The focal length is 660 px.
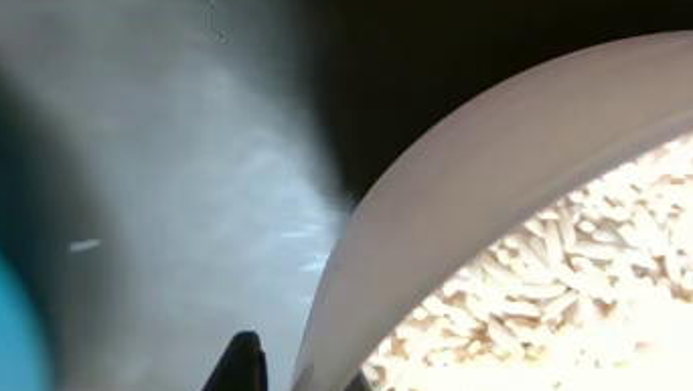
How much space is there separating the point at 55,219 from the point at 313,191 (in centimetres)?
5.4

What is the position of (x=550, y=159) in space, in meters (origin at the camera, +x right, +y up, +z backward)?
(0.021, 0.004, -0.072)

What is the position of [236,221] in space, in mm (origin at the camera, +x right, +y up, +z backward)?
(-21, -5, -123)

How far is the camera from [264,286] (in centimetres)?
13.0

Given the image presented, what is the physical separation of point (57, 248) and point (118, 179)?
24 mm

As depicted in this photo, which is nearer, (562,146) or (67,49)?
(562,146)

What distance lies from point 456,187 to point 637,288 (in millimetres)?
63

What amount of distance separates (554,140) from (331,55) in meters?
0.043

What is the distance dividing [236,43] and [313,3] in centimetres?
1.5

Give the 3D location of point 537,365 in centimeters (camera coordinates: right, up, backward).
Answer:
(3.6, -3.2, -13.3)

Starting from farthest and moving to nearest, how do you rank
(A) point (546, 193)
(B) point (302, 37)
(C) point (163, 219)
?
(C) point (163, 219), (B) point (302, 37), (A) point (546, 193)

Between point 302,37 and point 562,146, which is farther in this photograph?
point 302,37

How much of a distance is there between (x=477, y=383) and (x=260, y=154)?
61 millimetres

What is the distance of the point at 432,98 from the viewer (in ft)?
0.353

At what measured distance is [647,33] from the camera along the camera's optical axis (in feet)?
0.326

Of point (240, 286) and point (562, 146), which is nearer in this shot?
point (562, 146)

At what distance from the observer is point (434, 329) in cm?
12.6

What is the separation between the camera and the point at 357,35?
10.4 centimetres

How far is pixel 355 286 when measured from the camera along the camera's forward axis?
3.30 inches

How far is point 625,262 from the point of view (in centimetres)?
12.6

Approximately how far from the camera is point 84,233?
0.129m

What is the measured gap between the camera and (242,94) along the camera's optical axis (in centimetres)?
11.1

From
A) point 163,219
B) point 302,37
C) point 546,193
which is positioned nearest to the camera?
point 546,193
